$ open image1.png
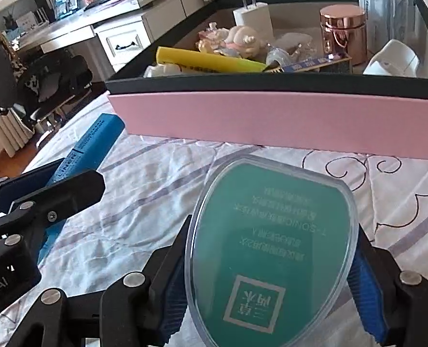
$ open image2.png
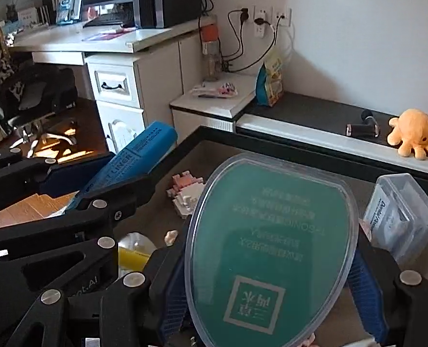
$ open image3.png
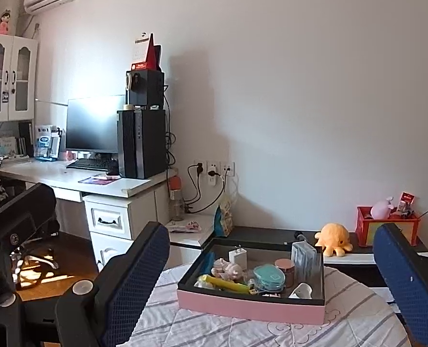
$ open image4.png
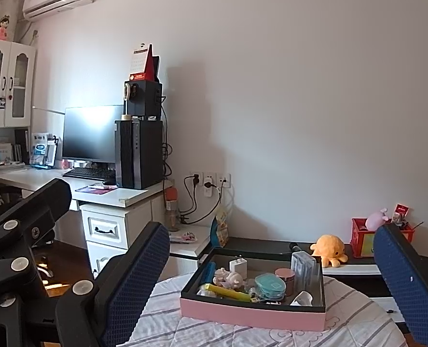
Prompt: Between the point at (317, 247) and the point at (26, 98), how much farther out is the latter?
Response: 765 millimeters

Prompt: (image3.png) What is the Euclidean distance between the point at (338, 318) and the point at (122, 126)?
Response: 1385 millimeters

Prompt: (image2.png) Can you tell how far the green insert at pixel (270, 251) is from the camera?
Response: 85 millimeters

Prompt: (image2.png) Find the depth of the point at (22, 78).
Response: 1414 millimeters

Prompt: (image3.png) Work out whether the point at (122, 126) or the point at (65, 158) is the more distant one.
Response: the point at (65, 158)

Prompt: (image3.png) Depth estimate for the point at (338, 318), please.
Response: 481 millimeters

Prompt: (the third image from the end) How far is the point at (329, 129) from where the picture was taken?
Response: 1018 millimeters

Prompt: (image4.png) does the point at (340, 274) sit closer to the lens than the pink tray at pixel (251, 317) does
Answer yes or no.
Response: no

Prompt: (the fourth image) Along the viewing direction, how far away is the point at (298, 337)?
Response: 475 millimeters

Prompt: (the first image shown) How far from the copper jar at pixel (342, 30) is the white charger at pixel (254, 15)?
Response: 119 millimeters

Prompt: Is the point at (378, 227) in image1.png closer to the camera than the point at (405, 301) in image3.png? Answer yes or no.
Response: no

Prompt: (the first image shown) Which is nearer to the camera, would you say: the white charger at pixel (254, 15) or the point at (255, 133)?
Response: the point at (255, 133)

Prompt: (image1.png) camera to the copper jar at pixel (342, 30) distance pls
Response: 231 millimeters

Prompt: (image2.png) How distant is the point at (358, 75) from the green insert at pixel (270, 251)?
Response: 1245 millimeters

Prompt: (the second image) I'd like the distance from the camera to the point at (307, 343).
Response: 177 millimeters

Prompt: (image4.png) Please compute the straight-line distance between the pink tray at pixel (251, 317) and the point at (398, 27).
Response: 1739 millimeters

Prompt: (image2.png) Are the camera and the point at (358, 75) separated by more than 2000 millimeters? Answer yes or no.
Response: no

